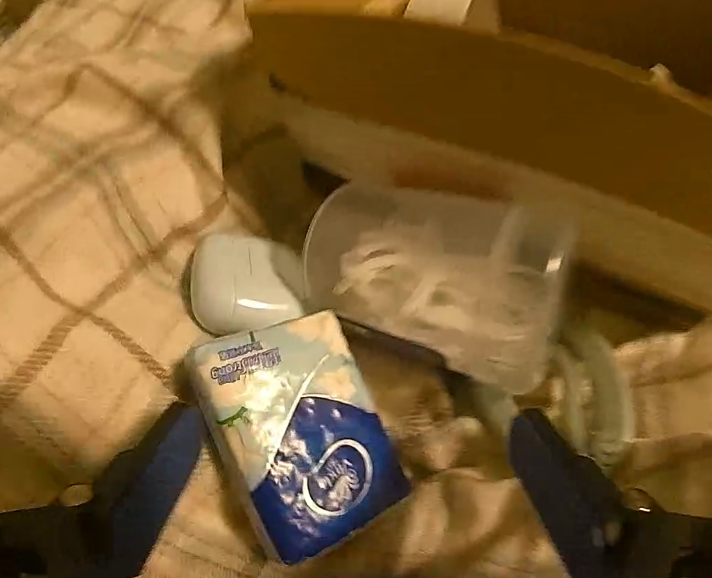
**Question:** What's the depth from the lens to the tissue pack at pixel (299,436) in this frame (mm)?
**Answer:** Its depth is about 119 mm.

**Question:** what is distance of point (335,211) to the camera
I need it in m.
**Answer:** Somewhere near 0.157 m.

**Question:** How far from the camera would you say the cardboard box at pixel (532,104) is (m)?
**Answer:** Somewhere near 0.112 m.

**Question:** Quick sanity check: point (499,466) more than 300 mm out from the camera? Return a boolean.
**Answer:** false

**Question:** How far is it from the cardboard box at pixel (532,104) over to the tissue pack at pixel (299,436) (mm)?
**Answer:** My estimate is 121 mm.

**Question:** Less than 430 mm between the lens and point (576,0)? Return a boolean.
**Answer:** true

